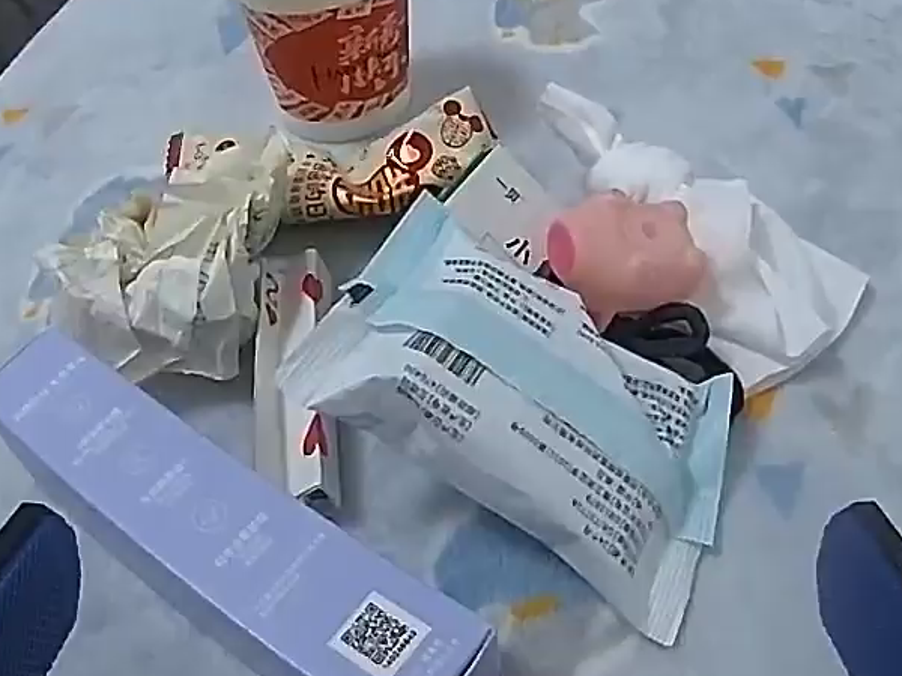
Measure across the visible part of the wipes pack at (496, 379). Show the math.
Physical size ≈ 11.3 cm
Edges: (354, 284), (717, 526)
Apparent size = √((717 - 354)² + (526 - 284)²) = 436 px
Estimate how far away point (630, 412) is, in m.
0.223
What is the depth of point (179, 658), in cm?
21.6
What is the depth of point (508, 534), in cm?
23.5
